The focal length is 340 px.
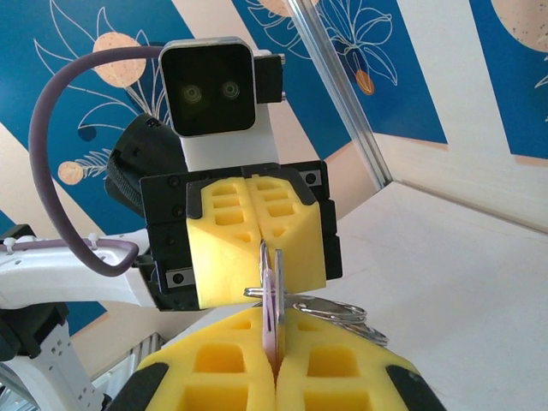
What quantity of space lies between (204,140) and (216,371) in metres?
0.13

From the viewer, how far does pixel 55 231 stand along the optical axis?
2.412ft

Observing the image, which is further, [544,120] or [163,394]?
[544,120]

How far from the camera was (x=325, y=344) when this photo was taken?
7.1cm

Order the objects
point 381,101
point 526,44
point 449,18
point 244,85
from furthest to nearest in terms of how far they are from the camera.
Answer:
point 381,101 → point 449,18 → point 526,44 → point 244,85

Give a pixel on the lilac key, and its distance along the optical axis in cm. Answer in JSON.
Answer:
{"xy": [271, 310], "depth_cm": 7.2}

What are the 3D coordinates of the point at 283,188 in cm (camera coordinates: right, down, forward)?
(0.5, -0.7, 14.2)

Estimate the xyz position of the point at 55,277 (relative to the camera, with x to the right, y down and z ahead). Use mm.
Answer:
(-201, 67, 308)

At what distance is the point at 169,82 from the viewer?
0.15 m

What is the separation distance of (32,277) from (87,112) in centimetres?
48.5

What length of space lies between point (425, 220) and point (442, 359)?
0.30 m

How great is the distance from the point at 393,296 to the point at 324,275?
1.634 feet

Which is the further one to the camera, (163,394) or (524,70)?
(524,70)

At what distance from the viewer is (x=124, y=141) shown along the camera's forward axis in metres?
0.23

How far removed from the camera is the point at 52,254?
31.5cm

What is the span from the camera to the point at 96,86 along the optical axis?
26.81 inches

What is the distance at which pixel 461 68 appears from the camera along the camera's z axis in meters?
0.48

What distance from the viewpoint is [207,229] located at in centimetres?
11.1
